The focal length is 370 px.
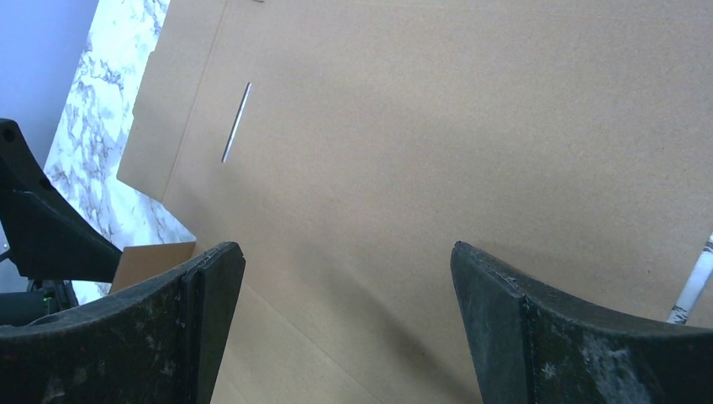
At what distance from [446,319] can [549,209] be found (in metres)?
0.061

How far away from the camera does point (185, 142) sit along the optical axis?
30.0cm

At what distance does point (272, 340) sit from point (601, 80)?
202 millimetres

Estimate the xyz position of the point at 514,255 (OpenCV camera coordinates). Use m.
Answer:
(0.060, 0.020, 0.141)

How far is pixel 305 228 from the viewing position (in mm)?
207

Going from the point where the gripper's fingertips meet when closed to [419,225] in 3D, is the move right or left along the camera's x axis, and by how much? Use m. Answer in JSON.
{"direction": "right", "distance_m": 0.033}

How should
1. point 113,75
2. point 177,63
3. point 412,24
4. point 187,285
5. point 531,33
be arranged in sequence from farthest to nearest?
1. point 113,75
2. point 177,63
3. point 412,24
4. point 531,33
5. point 187,285

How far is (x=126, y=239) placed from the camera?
34.4 centimetres

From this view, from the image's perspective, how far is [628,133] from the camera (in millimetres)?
124

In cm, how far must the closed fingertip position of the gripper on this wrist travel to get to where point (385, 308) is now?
4.1

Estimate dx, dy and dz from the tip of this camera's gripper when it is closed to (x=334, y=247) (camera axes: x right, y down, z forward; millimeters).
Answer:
(-8, 4, 44)

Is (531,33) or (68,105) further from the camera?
(68,105)

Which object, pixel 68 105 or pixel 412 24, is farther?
pixel 68 105

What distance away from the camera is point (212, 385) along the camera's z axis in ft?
0.389

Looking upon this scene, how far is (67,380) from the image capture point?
61mm

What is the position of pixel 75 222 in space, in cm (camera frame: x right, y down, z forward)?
(-17.3, 1.1, 22.1)

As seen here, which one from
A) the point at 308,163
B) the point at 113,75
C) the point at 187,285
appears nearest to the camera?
the point at 187,285

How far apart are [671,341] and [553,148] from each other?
10.7 centimetres

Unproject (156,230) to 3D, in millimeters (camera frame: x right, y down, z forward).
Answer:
(-173, 22, 310)

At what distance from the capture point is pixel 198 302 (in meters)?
0.108

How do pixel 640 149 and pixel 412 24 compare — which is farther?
pixel 412 24

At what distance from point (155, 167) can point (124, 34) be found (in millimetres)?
202

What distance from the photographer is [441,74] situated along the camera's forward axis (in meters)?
0.169

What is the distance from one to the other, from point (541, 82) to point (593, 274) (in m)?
0.076

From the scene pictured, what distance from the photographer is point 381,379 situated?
0.167m

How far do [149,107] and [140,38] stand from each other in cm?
9.6

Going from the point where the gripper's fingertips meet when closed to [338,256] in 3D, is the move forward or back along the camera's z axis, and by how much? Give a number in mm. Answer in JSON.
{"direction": "forward", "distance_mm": 42}
